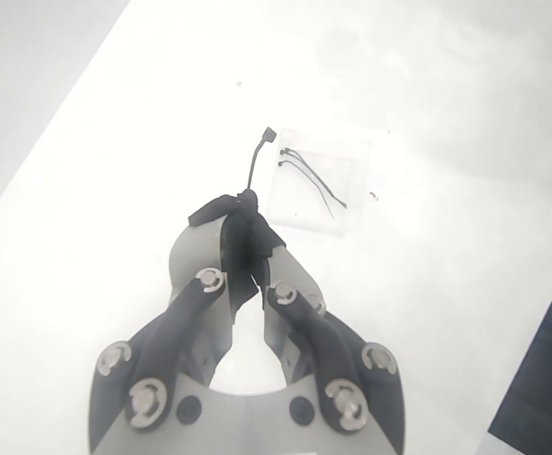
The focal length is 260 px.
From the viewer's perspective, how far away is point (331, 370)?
69 millimetres

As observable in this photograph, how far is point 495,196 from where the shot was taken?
0.32 metres

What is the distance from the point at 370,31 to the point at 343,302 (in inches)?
12.85

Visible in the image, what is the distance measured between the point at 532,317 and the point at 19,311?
0.57 metres

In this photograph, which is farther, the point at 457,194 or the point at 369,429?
the point at 457,194

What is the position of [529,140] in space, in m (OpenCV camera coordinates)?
(0.279, -0.098, 0.326)

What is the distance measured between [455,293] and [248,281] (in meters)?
0.28

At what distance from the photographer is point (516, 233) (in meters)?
0.32

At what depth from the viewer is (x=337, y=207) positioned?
12.18 inches

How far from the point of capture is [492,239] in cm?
31.4

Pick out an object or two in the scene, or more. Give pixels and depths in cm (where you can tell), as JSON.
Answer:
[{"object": "tiny dark scrap", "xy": [374, 195], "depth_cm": 31.3}, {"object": "clear plastic bag", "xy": [321, 182]}, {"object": "thin black zip tie", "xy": [268, 135]}]

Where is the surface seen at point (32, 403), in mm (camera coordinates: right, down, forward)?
(-280, 202, 276)

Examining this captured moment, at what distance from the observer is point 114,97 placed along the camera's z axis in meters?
0.31

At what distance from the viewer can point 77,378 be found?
28.0 cm

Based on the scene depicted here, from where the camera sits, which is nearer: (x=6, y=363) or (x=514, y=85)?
(x=6, y=363)

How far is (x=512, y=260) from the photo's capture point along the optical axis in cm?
31.3

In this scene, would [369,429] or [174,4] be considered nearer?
[369,429]

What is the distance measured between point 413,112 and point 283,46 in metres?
0.18
